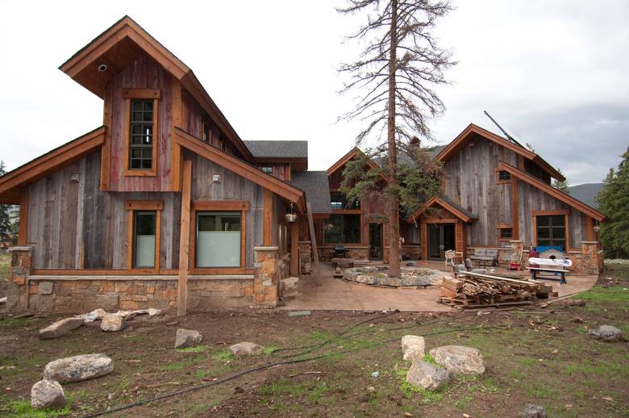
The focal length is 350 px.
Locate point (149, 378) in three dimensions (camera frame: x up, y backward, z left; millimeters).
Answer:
(-2418, -5023, 2349)

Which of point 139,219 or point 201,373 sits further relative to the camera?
point 139,219

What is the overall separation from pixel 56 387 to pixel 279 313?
515cm

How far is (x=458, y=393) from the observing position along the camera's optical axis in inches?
170

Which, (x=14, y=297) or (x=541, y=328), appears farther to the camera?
(x=14, y=297)

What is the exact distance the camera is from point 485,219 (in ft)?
65.1

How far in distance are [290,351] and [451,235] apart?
17766 millimetres

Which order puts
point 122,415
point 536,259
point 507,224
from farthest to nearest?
1. point 507,224
2. point 536,259
3. point 122,415

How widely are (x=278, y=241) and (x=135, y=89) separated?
20.0 ft

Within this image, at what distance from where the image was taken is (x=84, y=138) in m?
9.05

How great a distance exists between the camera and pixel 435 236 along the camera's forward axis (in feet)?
72.2

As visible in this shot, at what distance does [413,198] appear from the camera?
490 inches

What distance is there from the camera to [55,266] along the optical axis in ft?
30.5

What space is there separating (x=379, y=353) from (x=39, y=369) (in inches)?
215

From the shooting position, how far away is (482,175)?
20.1 metres

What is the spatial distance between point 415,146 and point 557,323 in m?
7.55

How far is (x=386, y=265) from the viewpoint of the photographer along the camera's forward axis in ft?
63.5

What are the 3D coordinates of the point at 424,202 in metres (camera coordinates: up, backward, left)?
(0.38, -22.42, -7.00)

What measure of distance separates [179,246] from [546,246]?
55.0ft

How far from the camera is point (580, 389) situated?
14.8 ft

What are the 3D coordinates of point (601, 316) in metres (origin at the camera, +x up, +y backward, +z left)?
(-2.56, -8.39, -6.84)

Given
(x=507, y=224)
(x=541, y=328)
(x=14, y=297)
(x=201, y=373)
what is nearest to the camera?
(x=201, y=373)
